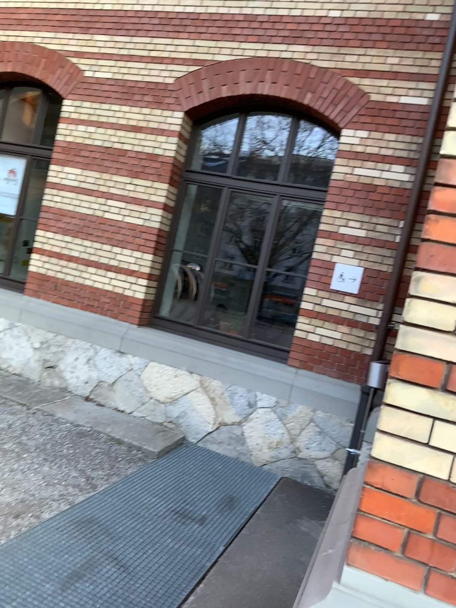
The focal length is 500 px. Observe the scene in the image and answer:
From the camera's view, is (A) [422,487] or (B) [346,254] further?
(B) [346,254]

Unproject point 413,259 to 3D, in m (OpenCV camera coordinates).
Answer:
(1.64, -0.34, 4.46)

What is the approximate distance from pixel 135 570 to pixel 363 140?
13.1 ft

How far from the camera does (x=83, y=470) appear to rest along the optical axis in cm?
385

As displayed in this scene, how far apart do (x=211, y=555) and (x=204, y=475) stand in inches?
48.2

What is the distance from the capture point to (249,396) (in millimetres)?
4887

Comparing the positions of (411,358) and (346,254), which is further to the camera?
(346,254)

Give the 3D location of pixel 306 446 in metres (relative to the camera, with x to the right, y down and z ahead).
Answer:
(0.74, 1.40, 4.74)

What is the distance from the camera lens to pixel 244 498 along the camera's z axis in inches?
156

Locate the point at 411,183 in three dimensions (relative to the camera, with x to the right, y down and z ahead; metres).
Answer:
(1.66, -1.03, 4.56)

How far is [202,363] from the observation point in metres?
4.96

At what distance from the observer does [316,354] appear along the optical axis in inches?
189

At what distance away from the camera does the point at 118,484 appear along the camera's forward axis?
12.3 ft

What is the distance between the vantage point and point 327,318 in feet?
15.7

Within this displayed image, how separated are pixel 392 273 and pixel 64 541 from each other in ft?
11.1

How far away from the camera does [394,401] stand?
1.23 meters

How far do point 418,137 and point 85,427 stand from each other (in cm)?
402

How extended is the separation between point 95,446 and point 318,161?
10.9ft

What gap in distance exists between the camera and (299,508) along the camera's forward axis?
3908mm

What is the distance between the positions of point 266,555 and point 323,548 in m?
1.82
